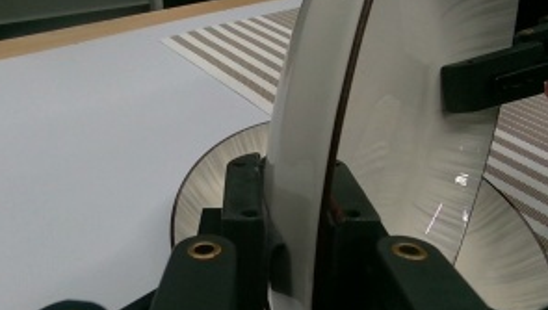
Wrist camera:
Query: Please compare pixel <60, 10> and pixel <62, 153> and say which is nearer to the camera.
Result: Pixel <62, 153> is the nearer one.
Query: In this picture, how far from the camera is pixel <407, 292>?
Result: I'd estimate 2.4 inches.
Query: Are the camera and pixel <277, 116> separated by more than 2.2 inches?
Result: Yes
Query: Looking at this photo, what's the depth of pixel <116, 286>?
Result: It's 7.9 inches away.
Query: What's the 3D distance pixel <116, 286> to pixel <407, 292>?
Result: The distance is about 7.1 inches.
